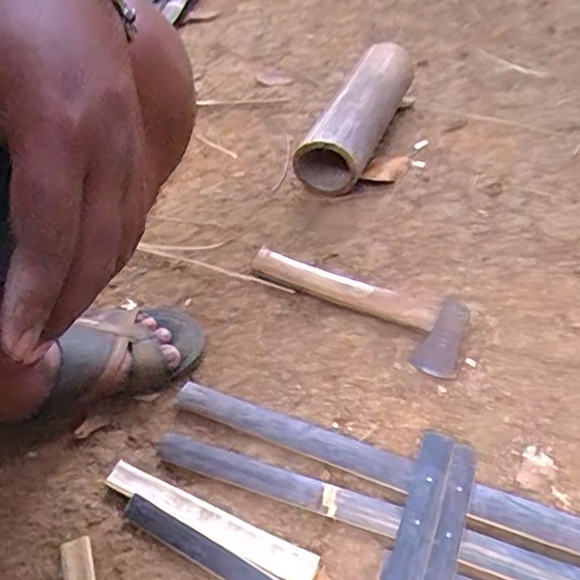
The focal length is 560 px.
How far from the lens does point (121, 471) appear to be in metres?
0.54

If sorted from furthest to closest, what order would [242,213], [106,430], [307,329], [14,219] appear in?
[242,213]
[307,329]
[106,430]
[14,219]

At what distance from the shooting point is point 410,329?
0.64m

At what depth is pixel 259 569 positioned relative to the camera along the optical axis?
47.7cm

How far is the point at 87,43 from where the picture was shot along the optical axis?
0.722 ft

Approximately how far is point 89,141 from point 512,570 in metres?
0.47

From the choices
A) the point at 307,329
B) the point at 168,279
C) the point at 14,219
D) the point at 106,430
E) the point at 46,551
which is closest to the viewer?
the point at 14,219

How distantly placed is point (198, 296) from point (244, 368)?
0.13m

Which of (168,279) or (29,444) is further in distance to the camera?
(168,279)

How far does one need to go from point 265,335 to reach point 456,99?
0.58 m

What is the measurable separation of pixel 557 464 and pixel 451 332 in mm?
170

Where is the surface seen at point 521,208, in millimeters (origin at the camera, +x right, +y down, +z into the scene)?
(322, -114, 778)

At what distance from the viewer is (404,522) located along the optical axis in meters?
0.49

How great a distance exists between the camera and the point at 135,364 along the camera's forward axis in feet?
2.00

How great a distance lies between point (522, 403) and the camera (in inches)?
22.75

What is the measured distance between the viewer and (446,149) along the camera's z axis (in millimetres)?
871

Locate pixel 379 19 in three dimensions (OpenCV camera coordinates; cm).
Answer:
(18.6, -55.9, 115.5)

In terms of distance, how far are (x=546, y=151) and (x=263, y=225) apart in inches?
17.90

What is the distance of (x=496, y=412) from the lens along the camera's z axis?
574mm

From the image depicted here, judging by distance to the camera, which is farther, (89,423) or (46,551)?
(89,423)

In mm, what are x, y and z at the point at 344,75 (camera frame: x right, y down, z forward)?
(101, -397, 1034)

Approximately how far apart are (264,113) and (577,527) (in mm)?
783
